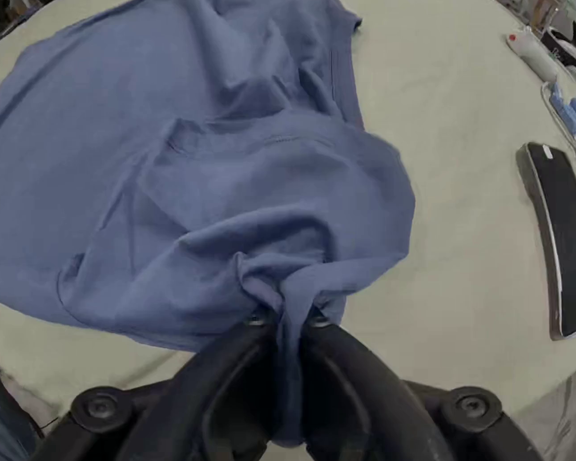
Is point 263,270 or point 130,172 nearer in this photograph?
point 263,270

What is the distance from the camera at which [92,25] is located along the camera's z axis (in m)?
0.240

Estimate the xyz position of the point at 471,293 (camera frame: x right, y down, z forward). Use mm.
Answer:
(120, 46, 137)

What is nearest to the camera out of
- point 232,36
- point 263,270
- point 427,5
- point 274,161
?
point 263,270

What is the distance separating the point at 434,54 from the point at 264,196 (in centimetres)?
25.6

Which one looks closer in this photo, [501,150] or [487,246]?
[487,246]

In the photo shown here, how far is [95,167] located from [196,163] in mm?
96

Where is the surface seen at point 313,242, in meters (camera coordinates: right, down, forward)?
(0.014, 0.007, 0.137)

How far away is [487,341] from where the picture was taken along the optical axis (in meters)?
0.131

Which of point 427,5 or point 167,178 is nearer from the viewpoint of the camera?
point 167,178

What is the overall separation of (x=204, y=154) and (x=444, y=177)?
0.562 feet

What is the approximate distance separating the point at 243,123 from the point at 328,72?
95 millimetres

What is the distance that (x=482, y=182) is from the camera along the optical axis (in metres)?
0.156

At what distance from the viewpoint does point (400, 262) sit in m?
0.149

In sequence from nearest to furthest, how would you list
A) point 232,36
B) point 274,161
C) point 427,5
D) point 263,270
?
1. point 263,270
2. point 274,161
3. point 232,36
4. point 427,5

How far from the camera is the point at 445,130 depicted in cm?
17.1

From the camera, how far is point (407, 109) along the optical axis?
6.97 inches

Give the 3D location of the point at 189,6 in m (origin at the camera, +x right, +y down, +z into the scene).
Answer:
(-0.130, -0.285, 0.222)

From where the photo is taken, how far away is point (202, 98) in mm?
176

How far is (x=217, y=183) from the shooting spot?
0.150m

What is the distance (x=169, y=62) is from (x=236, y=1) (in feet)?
0.419

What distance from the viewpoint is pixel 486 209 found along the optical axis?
150 mm
